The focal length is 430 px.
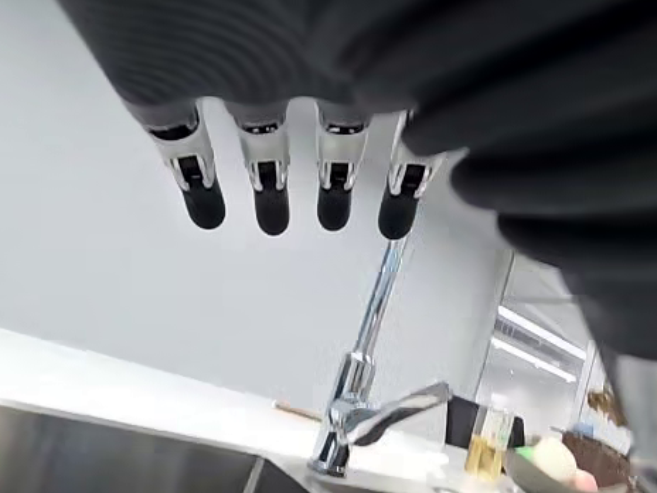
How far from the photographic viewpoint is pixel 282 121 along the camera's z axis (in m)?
0.112

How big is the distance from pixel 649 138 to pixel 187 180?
128 millimetres

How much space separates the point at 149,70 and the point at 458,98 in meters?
0.045

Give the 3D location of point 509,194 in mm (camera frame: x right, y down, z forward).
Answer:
(25, -7, 62)

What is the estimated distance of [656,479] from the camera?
0.118 metres

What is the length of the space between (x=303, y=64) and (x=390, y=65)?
0.015 metres

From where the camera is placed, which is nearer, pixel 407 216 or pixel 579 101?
pixel 579 101

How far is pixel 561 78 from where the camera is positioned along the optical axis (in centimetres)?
4.9

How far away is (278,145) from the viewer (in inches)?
4.96

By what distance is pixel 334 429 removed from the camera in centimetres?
51.6

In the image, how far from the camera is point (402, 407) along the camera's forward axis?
466 mm

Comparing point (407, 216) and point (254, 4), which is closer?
point (254, 4)

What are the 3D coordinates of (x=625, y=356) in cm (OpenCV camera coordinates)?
(5.6, 2.1, 8.0)

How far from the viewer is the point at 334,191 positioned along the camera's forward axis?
0.589 feet

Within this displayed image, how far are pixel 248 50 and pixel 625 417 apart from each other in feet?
0.358

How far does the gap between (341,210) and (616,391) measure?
127 millimetres

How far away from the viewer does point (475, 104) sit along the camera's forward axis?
56 mm

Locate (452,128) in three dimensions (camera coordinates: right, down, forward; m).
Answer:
(0.017, -0.016, 0.061)

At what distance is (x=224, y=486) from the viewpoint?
0.387 m

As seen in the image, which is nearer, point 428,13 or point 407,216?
point 428,13
